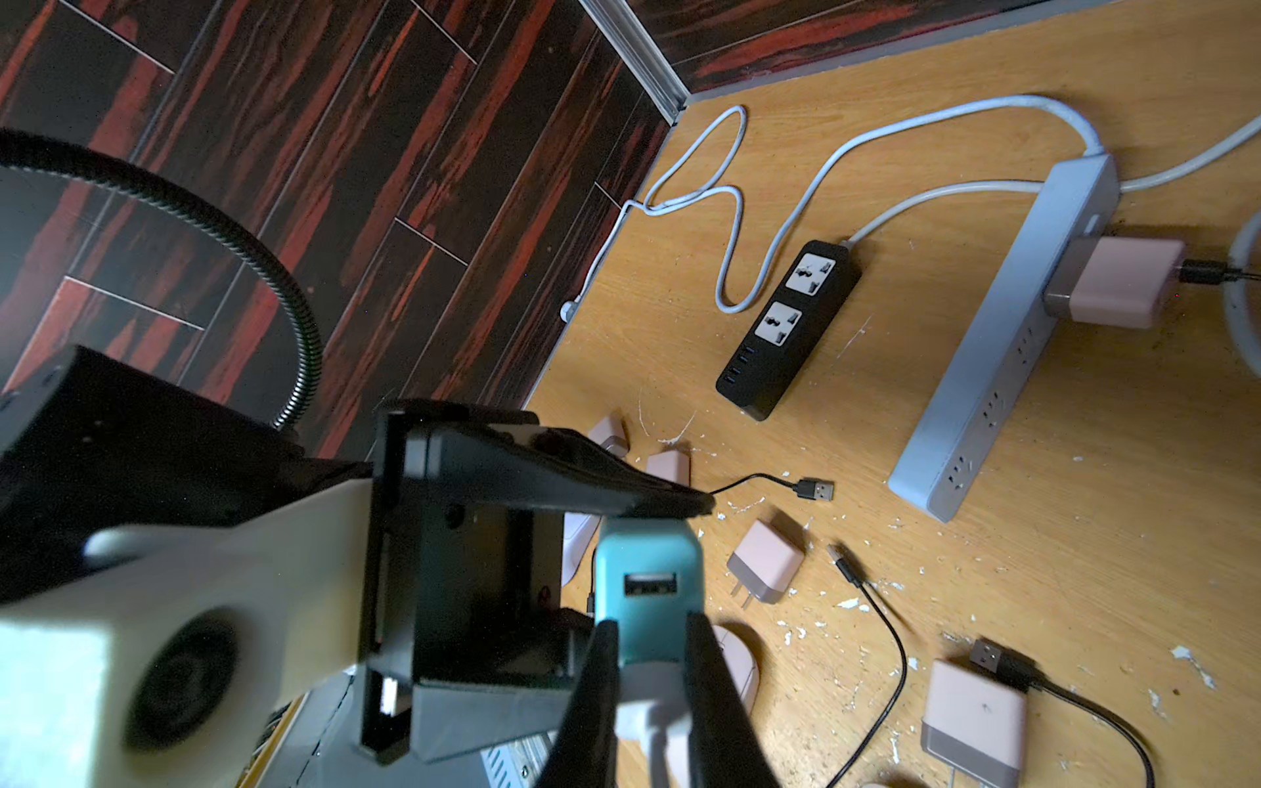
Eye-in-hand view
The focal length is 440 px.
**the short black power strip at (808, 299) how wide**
About 5.4cm across.

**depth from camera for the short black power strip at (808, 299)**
Somewhere near 38.5cm.

